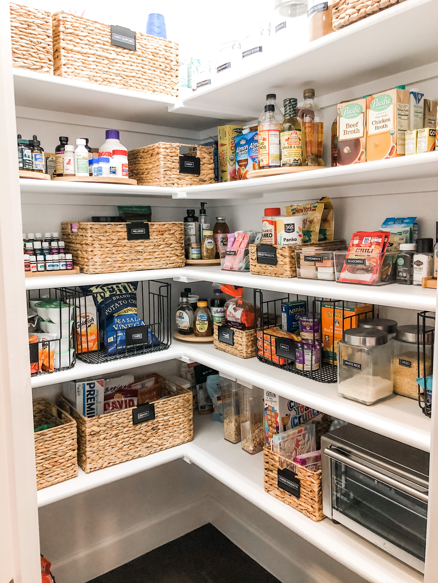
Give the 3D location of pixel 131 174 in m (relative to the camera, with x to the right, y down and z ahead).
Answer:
(-0.40, -0.53, 2.07)

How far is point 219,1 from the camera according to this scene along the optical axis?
2.20 meters

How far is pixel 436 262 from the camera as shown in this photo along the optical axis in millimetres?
1256

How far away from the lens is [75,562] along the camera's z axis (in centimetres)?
212

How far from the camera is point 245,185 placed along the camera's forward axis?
156 centimetres

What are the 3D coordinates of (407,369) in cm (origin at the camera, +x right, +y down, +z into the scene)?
(55, 23, 132)

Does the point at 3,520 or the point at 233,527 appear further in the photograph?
the point at 233,527

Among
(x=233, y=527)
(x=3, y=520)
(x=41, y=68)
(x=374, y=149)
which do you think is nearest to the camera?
(x=3, y=520)

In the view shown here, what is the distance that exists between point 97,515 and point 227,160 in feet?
5.81

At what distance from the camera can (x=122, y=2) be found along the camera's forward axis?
6.88 ft

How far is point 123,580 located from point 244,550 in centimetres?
60

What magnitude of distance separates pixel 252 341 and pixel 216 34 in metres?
1.51

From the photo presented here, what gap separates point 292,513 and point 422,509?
0.45 metres

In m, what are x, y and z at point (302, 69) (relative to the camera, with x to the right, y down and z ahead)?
(0.26, -0.68, 1.40)

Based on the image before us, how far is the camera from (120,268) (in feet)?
6.11

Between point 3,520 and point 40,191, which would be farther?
point 40,191

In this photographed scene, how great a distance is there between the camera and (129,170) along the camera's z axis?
209 cm

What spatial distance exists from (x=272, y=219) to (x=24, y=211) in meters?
1.03

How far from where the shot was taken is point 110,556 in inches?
87.5

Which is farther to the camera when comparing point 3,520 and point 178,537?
point 178,537

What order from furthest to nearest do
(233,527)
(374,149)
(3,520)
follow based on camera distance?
(233,527)
(374,149)
(3,520)

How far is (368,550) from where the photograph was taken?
1.29 m

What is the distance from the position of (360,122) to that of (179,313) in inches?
48.6
